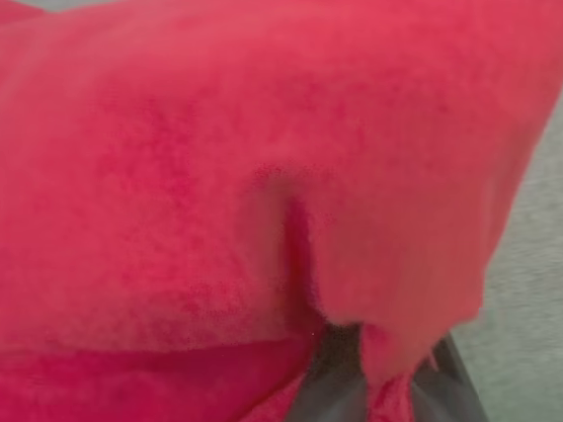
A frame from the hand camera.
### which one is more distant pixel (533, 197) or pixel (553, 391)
pixel (533, 197)

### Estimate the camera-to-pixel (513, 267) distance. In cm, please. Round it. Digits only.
17

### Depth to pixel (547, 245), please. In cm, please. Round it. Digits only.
17

